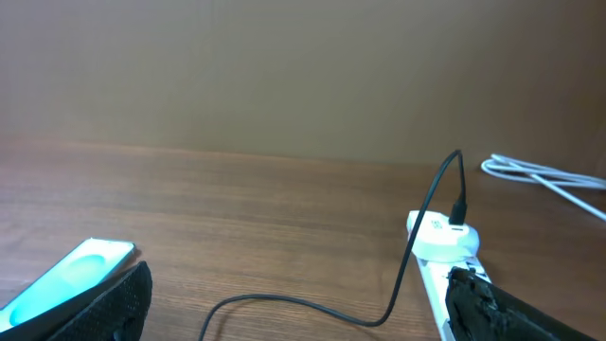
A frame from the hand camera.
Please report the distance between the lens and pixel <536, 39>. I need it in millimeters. 509 mm
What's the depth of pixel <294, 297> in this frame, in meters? 0.316 m
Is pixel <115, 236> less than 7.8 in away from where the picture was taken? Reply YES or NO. NO
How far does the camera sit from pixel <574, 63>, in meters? 0.520 m
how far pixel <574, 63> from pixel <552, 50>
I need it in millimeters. 47 mm
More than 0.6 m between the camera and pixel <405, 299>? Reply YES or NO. NO
